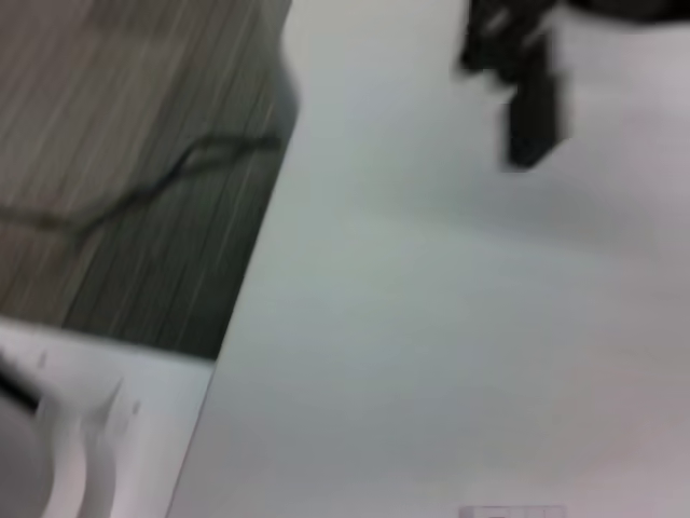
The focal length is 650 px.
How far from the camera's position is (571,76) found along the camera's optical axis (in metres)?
0.36

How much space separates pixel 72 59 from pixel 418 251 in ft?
4.34

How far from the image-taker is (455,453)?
26.8 cm

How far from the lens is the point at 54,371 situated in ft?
2.68

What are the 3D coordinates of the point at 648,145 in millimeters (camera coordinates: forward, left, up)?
(340, -153, 60)

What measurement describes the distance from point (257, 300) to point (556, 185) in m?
0.16

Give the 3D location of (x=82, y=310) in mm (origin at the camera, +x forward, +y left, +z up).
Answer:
(1140, 467, -85)

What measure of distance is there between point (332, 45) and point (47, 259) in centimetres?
98.3

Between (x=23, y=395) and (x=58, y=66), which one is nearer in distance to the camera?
(x=23, y=395)

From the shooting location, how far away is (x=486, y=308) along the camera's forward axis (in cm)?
29.7

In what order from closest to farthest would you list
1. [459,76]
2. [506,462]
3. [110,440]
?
[506,462]
[459,76]
[110,440]

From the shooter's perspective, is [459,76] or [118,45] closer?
[459,76]

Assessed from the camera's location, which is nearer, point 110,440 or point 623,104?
point 623,104

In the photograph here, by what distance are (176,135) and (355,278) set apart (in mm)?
1090

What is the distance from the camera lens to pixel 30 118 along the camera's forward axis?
1327 millimetres

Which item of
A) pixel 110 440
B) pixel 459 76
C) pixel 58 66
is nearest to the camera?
pixel 459 76

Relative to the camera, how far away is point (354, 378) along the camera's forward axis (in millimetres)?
282

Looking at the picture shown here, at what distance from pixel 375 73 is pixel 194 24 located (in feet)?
3.97

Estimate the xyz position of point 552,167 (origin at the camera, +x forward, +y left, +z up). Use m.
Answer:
(0.333, -0.102, 0.047)

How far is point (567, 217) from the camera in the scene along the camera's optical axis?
0.32 m

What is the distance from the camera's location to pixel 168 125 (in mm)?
1314

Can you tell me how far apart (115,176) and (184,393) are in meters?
0.61

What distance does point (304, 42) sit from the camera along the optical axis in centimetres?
37.0
